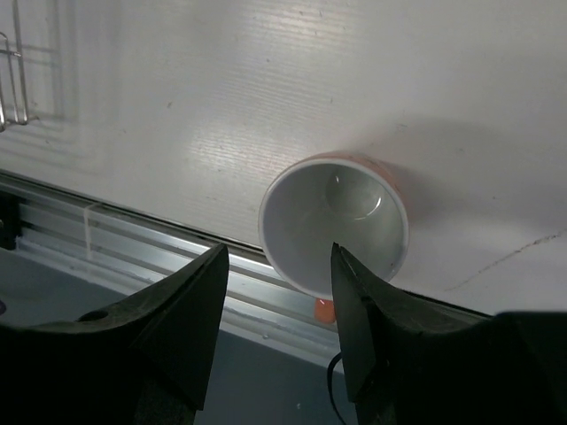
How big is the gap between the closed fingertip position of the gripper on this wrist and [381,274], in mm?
72

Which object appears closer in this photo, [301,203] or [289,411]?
[301,203]

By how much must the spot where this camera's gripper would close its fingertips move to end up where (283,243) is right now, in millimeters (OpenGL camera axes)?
(1, -1, -56)

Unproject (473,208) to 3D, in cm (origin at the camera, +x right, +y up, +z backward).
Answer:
(13.6, 0.2, -25.6)

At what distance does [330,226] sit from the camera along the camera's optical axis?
266mm

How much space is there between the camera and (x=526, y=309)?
10.41 inches

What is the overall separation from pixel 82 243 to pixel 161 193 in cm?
13.0

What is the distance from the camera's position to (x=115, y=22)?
30.3 centimetres

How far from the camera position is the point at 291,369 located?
34.9cm

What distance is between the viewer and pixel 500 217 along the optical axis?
9.93 inches

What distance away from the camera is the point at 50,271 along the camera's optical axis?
420mm

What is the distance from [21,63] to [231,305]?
0.322m

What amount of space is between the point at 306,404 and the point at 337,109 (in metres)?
0.293

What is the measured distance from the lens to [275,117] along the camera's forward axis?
28.2 cm

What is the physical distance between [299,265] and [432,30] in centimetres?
18.2

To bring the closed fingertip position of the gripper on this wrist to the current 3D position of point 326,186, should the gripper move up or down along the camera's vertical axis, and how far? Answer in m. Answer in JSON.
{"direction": "up", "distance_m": 0.038}

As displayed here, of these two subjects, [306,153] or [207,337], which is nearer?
[207,337]

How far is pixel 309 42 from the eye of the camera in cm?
25.9

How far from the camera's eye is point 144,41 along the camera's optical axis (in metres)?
0.299

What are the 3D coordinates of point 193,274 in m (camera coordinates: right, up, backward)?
(-0.030, -0.020, -0.106)

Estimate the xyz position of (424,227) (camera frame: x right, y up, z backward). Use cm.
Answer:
(10.5, -1.4, -27.1)

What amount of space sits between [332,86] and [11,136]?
0.357m

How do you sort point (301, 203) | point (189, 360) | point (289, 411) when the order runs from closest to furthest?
point (189, 360), point (301, 203), point (289, 411)

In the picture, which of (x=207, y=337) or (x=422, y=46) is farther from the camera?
(x=422, y=46)

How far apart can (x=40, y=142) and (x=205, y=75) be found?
214 mm

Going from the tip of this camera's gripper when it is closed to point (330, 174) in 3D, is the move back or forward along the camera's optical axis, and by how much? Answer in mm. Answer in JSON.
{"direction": "forward", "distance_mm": 127}

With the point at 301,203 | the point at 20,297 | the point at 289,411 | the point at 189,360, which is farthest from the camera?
the point at 20,297
